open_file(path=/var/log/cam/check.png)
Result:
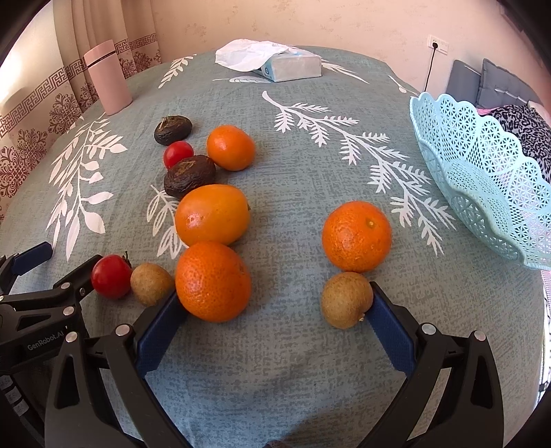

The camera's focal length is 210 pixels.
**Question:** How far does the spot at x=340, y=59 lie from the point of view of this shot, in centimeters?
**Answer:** 35.2 cm

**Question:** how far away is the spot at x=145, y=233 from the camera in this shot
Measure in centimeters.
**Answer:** 13.5 cm

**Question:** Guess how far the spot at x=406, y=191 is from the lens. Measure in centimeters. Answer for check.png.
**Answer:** 14.9 cm

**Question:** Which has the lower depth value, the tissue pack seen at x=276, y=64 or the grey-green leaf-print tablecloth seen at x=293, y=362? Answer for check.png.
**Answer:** the grey-green leaf-print tablecloth

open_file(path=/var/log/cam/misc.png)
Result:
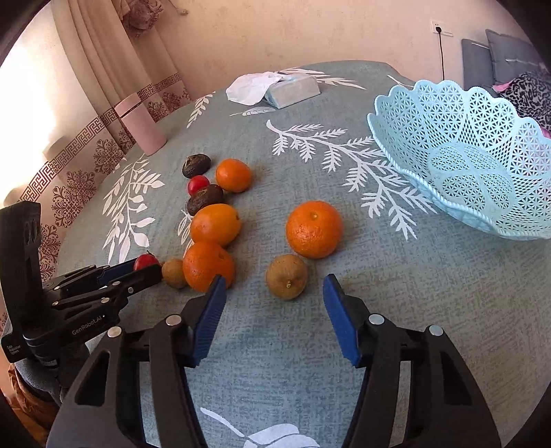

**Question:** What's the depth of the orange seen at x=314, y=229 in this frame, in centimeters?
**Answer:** 12.9 cm

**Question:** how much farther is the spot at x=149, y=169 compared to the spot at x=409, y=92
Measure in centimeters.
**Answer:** 19.9 cm

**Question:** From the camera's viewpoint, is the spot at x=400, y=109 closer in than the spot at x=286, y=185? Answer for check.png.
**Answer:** no

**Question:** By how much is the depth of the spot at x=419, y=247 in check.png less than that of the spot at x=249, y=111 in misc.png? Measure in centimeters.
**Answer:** 25.0 cm

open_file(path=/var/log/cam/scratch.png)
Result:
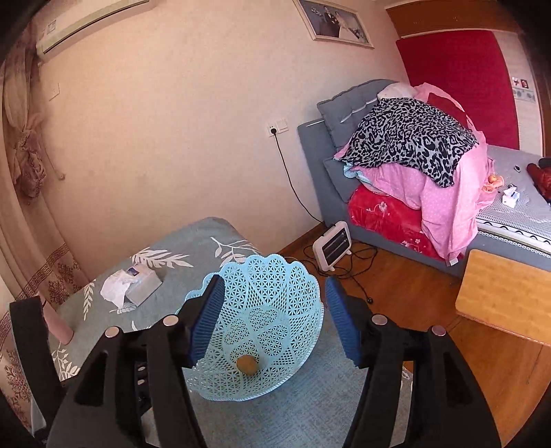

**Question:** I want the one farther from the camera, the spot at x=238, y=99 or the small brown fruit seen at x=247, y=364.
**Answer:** the spot at x=238, y=99

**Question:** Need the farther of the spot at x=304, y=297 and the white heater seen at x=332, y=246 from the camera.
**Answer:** the white heater seen at x=332, y=246

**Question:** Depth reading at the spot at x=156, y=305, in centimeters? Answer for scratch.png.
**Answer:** 38.4 cm

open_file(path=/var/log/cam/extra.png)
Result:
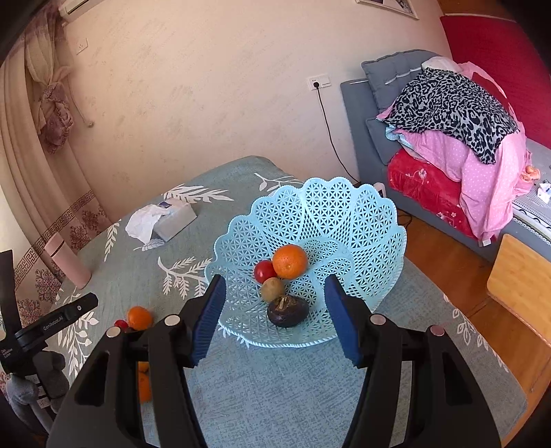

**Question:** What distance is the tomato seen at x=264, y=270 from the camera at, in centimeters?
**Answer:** 24.1 cm

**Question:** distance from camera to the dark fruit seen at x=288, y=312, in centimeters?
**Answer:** 18.3 cm

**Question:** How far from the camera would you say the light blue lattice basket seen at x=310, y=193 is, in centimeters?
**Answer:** 28.5 cm

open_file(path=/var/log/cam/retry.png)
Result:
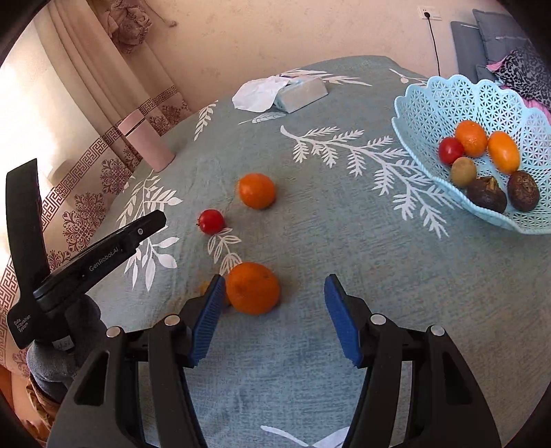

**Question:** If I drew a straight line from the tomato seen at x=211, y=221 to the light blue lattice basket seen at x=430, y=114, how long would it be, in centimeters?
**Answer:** 27.4 cm

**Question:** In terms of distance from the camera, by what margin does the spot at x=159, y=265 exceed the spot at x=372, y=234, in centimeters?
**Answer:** 8.3 cm

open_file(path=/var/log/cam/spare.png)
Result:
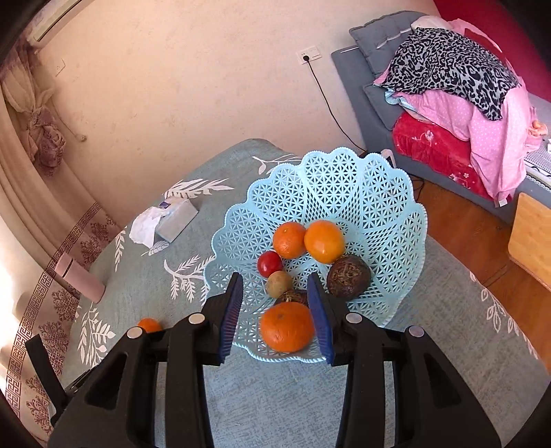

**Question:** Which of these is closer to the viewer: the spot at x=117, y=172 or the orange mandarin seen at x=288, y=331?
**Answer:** the orange mandarin seen at x=288, y=331

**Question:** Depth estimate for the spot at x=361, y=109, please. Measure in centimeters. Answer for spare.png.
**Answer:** 119.7 cm

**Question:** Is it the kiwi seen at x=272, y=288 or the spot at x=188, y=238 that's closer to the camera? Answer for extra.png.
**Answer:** the kiwi seen at x=272, y=288

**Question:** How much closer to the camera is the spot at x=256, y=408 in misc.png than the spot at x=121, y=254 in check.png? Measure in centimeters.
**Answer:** 3.6 cm

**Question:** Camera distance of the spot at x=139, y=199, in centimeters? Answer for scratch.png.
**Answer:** 101.6 cm

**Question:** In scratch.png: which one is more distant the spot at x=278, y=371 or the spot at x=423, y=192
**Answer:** the spot at x=423, y=192

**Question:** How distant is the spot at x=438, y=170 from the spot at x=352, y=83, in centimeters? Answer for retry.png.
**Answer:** 29.4 cm

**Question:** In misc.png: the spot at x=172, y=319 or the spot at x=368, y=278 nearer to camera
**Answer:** the spot at x=172, y=319

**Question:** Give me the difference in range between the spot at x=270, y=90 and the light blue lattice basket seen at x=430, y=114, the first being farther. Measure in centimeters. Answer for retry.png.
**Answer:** 14.8 cm

